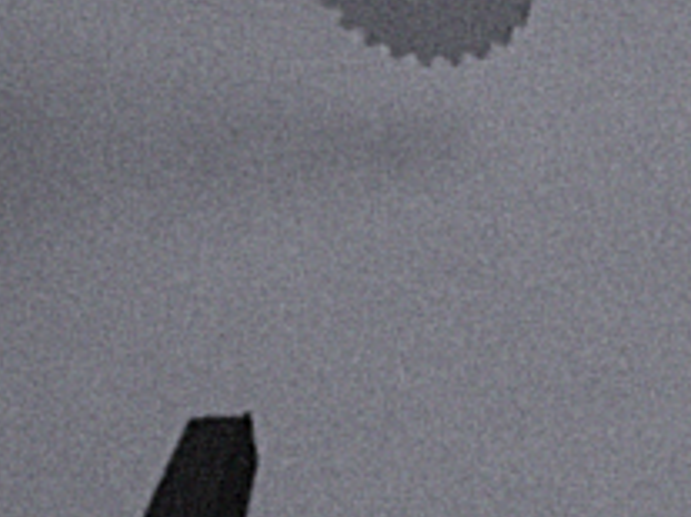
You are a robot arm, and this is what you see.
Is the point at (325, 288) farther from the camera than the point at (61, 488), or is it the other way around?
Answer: The point at (61, 488).
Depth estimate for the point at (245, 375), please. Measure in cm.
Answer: Estimated at 32.0 cm.
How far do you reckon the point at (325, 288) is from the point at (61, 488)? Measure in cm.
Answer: Looks like 14.7 cm.
